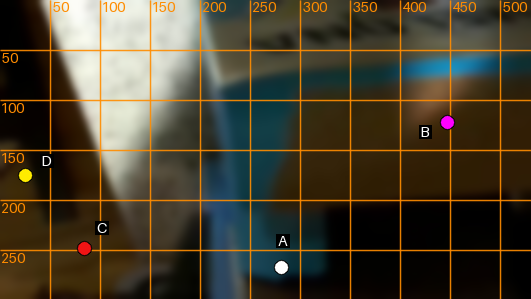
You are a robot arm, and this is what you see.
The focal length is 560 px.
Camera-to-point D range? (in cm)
About 131.5 centimetres.
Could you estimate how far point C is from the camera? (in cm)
Somewhere near 141.9 centimetres.
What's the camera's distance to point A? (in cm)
17.2 centimetres.
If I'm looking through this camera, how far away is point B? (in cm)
The depth is 14.1 centimetres.
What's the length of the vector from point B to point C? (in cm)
Best guess: 140.2 centimetres.
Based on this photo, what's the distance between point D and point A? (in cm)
Somewhere around 128.2 centimetres.
